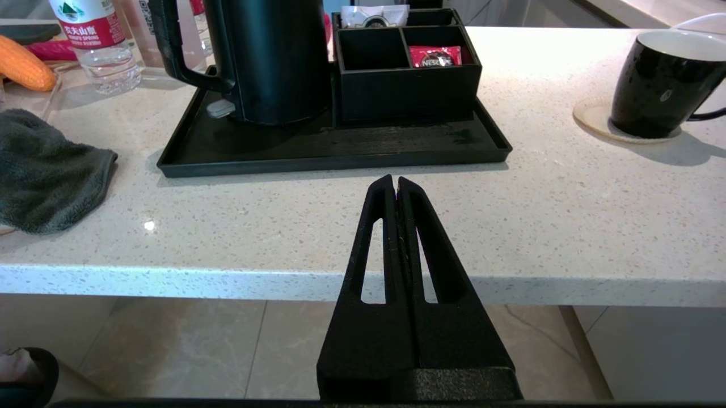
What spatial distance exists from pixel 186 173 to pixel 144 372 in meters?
1.093

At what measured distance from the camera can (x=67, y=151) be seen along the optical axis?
36.2cm

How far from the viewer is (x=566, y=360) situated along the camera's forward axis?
3.740ft

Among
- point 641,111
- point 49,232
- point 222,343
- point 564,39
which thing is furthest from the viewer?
point 222,343

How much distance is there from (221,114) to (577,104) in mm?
449

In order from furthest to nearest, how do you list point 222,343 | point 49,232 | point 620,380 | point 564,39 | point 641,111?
point 222,343, point 620,380, point 564,39, point 641,111, point 49,232

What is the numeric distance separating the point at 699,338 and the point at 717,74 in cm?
62.3

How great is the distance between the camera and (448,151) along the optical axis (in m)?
0.376

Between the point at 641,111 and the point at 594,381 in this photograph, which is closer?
the point at 641,111

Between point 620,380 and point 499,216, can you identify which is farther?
point 620,380

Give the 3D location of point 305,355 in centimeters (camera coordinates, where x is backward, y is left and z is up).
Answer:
(-118.8, 17.5, -47.1)

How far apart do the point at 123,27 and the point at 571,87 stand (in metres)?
0.641

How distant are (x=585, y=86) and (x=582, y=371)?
965mm

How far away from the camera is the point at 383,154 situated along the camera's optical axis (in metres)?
0.374

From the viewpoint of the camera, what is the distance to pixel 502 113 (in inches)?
18.60

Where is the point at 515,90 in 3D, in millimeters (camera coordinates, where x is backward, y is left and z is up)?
(-516, -220, 169)

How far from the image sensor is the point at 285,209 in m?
0.335

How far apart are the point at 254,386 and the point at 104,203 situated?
3.149 ft

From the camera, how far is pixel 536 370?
1.122 meters

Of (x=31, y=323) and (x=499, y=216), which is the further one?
(x=31, y=323)

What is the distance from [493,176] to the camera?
0.376m

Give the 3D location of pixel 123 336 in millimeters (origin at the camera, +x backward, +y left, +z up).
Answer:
(-1238, 796, -428)

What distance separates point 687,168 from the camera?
385 mm
